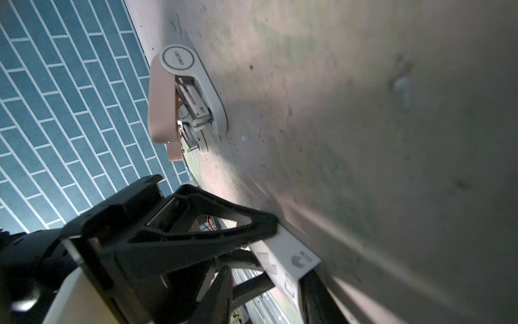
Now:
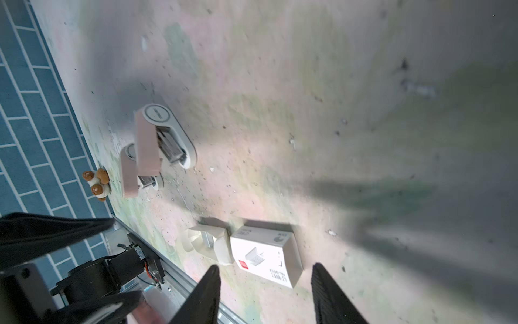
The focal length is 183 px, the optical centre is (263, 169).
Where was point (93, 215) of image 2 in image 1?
[173, 167]
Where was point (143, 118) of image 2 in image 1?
[160, 65]
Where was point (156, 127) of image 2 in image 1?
[176, 77]
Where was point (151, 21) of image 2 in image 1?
out of view
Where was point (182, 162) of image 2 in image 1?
[211, 126]
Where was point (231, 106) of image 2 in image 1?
[258, 17]
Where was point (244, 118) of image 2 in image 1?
[281, 39]
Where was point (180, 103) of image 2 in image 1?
[202, 37]
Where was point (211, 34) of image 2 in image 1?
out of view
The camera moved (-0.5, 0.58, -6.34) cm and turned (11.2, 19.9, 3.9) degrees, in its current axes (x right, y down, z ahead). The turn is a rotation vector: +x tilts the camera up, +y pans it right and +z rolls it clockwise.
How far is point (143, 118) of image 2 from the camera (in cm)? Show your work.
In image 1: (160, 65)
Lens distortion: small, but non-square pixels can throw off triangulation
Estimated depth ≈ 16.6 cm
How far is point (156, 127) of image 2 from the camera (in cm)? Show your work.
In image 1: (176, 77)
Lens distortion: small, but non-square pixels can throw off triangulation
Estimated depth ≈ 16.9 cm
